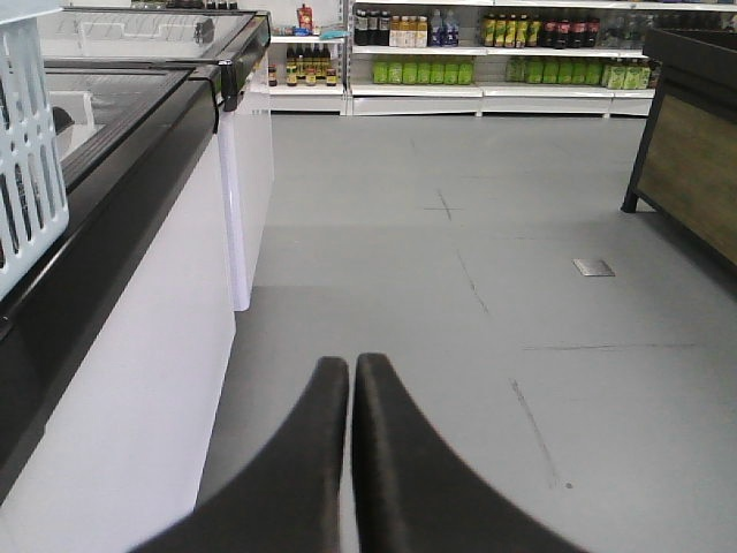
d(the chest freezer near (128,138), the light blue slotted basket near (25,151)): 258 mm
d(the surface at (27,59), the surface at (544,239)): 2169 mm
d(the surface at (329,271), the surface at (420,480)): 1936 mm
